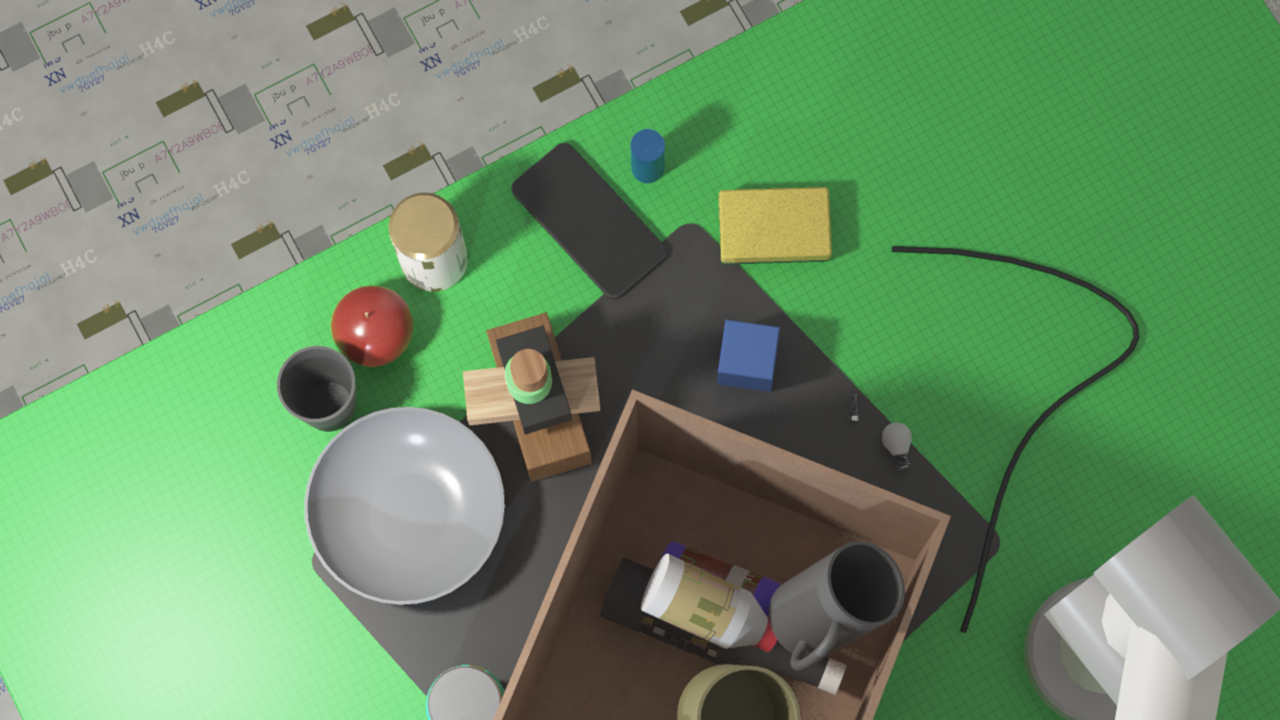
Prompt: How far does the mug at [818, 612] sit from the sponge at [775, 225]?
Response: about 1.5 feet

Prompt: What's the z-distance of the cylinder at [647, 156] from the camera?
Response: about 7.8 feet

Prompt: How far does the camera sit from the mug at [818, 612]?
Response: about 7.0 feet

Prompt: How far away from the viewer does the sponge at [775, 225] sit?
Response: about 7.9 feet

Prompt: What's the camera depth reading for the point at [824, 675]?
Response: about 7.5 feet

Prompt: Depth reading at the point at [332, 453]?
Response: about 7.7 feet

Prompt: If I drew a straight line from the point at [540, 159] to the cylinder at [647, 156], how long would it be?
Response: about 0.4 feet

Prompt: Find the distance between the point at [1237, 162] and the camera.
Response: about 8.0 feet

